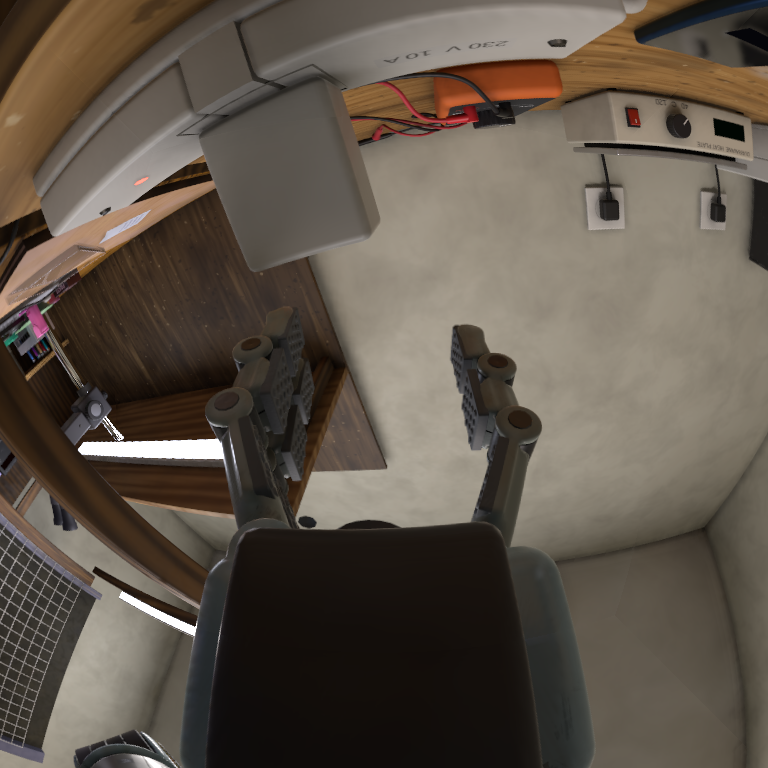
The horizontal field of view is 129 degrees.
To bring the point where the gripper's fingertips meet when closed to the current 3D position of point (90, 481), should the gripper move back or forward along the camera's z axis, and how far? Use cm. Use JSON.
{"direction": "forward", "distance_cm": 6.9}

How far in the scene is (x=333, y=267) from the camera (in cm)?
66.2

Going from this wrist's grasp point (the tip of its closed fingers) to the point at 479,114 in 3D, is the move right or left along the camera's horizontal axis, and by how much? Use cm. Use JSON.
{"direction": "right", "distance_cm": 7.8}

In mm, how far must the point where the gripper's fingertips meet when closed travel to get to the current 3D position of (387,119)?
276

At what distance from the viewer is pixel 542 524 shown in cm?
114.0

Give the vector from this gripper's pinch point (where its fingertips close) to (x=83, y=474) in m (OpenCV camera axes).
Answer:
(-0.258, 0.091, 0.063)

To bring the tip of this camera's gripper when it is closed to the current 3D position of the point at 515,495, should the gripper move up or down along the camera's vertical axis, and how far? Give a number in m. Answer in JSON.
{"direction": "down", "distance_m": 0.042}

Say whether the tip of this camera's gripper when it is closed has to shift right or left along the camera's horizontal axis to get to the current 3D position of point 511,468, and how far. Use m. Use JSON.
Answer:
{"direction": "right", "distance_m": 0.036}

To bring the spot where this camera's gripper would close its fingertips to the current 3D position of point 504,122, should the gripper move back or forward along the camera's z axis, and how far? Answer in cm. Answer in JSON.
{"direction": "forward", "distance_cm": 5.8}

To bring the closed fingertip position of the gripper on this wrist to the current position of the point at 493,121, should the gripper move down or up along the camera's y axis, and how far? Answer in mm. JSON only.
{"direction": "up", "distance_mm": 195}

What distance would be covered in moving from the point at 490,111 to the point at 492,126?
0.017m

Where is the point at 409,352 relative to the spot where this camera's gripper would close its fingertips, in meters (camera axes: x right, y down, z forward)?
(0.059, -0.058, 0.618)

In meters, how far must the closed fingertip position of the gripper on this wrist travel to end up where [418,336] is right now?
0.601

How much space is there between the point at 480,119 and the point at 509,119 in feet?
0.078

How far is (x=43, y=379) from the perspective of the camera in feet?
2.989

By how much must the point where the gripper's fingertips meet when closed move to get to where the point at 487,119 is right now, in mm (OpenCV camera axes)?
(84, -197, 60)

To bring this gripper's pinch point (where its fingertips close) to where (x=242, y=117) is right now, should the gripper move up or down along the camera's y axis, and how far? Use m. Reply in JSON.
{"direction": "up", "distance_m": 0.062}

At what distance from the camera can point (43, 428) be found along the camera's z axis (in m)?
0.176

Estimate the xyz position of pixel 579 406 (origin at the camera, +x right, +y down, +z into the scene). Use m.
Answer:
(0.504, 0.058, 0.782)

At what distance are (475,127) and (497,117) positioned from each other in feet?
0.075
